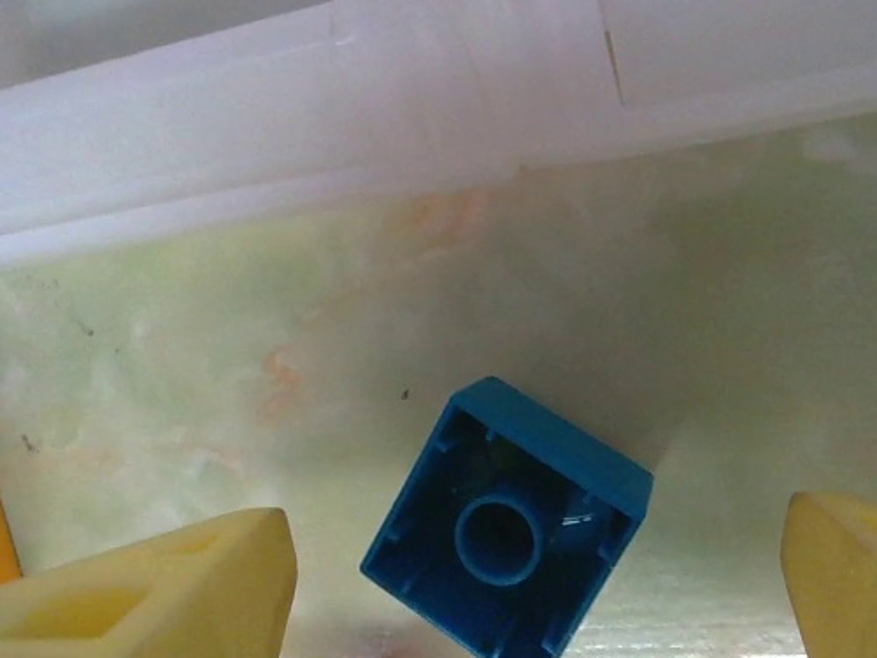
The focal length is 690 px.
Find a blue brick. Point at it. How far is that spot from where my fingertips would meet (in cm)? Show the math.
Where the fingertips would meet: pixel (537, 533), depth ≈ 9.3 cm
Blue brick: pixel (516, 511), depth ≈ 10.7 cm
Ahead = object depth − fingertip depth = 10.7 − 9.3 = 1.4 cm
Right of the fingertips ≈ -0.3 cm
Down from the fingertips ≈ 0.2 cm
Straight-line distance = √(ahead² + right² + down²) = √(1.4² + (-0.3)² + 0.2²) = 1.4 cm
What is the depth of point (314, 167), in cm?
9.1
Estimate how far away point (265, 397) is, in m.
0.133
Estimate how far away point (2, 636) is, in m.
0.063
